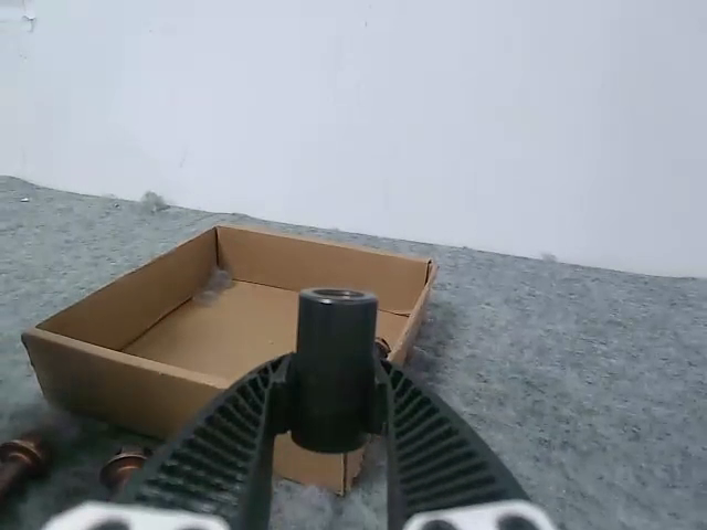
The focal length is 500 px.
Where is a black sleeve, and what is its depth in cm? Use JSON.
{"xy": [334, 332], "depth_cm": 10.8}
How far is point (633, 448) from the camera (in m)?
0.216
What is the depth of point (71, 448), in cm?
20.7
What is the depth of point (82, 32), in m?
0.491
